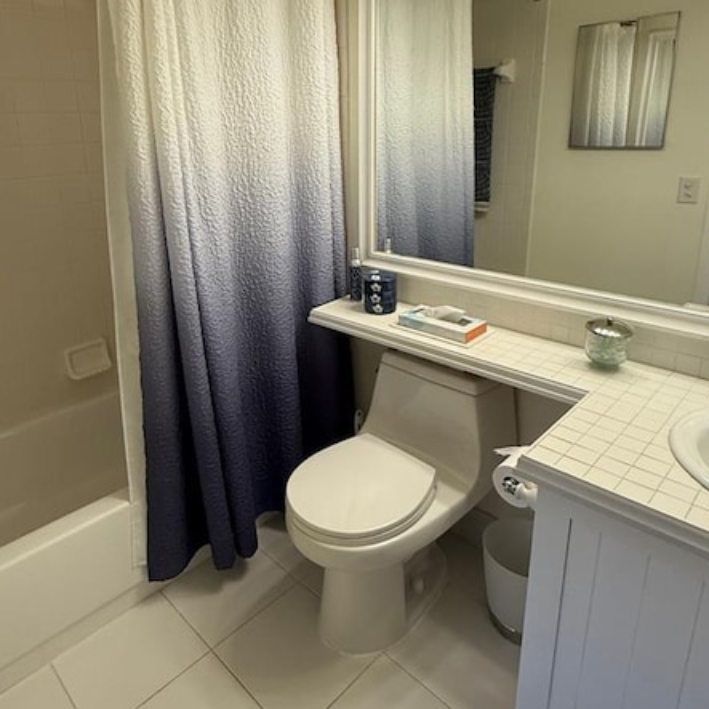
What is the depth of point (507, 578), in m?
1.56
